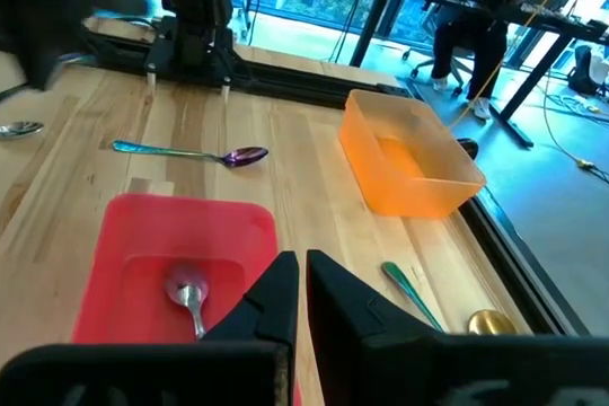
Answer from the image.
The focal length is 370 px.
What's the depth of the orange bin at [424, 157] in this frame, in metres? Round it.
0.52 m

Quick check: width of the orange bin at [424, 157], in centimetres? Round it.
21 cm

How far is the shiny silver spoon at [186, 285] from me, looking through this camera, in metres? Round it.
0.30 m

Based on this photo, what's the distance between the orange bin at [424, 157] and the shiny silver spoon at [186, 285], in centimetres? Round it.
39 cm

